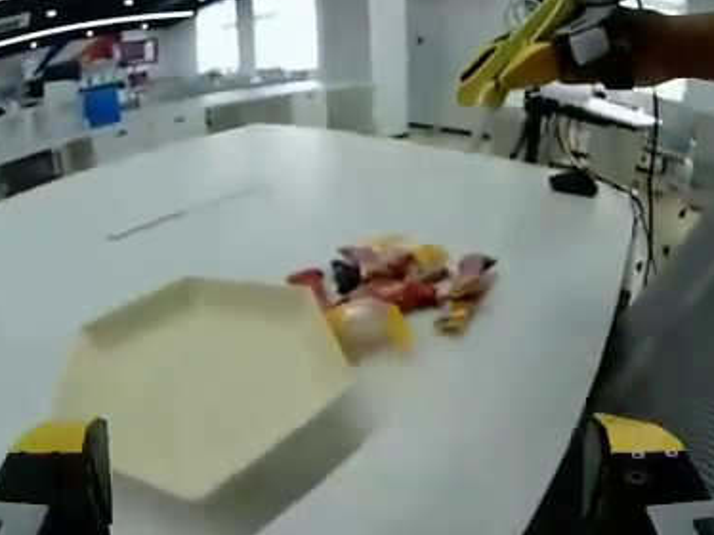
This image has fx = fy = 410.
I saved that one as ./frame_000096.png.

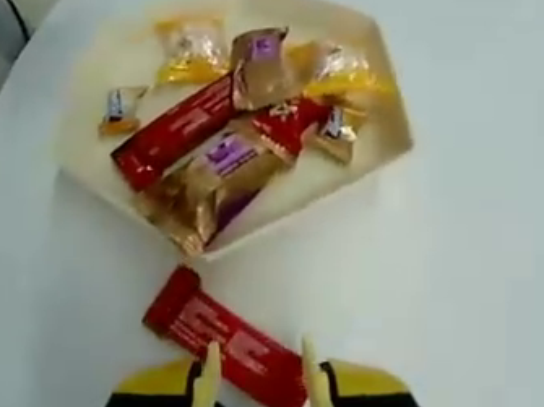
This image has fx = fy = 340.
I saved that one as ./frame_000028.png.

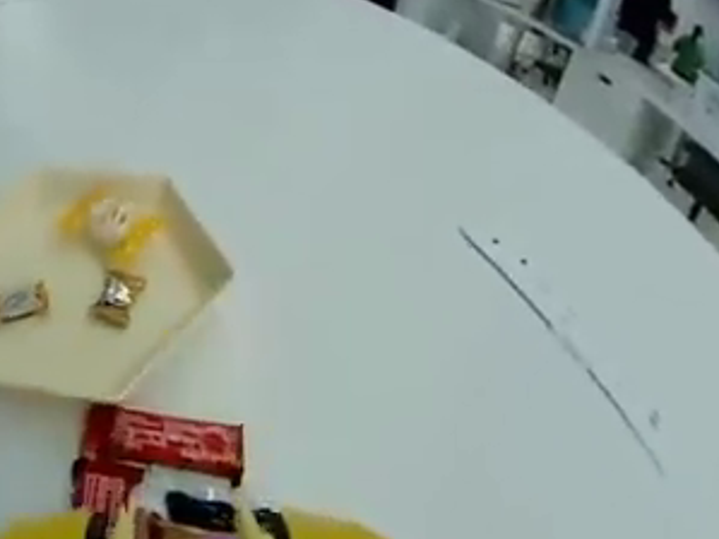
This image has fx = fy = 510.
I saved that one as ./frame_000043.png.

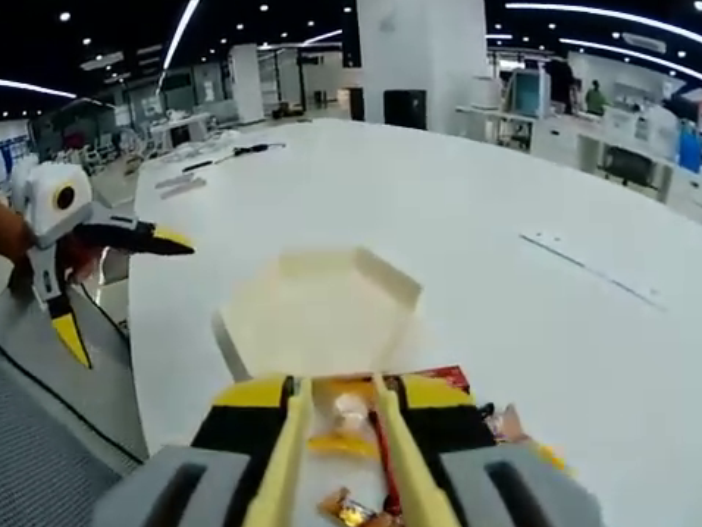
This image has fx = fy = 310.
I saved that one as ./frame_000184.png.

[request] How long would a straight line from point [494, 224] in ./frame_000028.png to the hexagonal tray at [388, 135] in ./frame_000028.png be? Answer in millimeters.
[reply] That's roughly 90 millimetres.
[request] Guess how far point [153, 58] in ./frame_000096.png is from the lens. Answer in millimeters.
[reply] 4299 millimetres or so.
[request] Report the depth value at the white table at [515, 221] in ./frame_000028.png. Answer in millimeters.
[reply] About 181 millimetres.
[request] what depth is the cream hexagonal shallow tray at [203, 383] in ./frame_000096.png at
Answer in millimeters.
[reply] 263 millimetres, roughly.
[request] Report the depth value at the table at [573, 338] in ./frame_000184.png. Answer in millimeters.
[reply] It's about 274 millimetres away.
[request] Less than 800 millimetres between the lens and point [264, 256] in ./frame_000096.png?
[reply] yes
